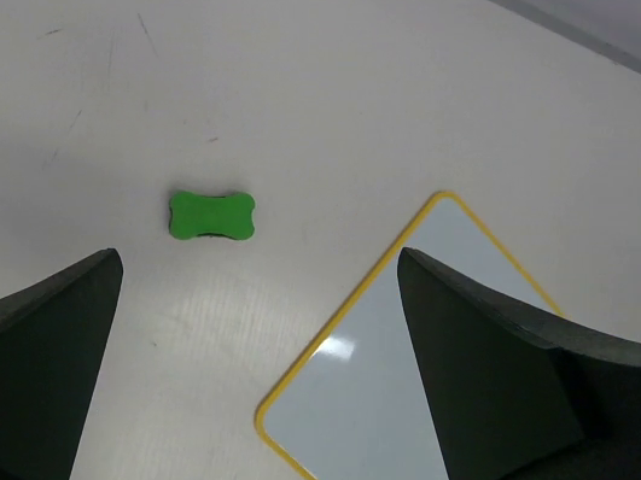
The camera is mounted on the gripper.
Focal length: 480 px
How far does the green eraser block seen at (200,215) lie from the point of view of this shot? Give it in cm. 39.8 cm.
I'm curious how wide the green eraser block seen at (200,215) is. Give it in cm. 3.2 cm.
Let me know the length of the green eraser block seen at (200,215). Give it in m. 0.068 m.
